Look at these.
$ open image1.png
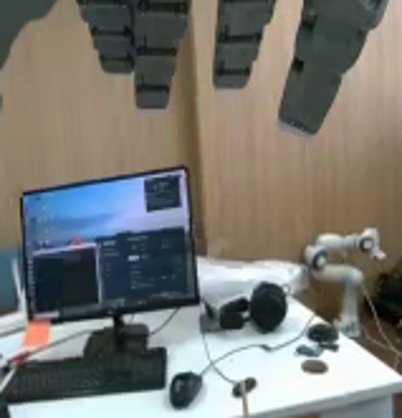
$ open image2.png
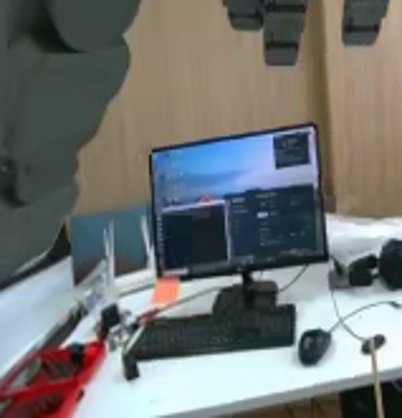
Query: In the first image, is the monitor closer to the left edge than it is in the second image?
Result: yes
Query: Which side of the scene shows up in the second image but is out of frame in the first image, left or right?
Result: left
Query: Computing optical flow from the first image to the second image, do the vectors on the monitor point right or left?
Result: right
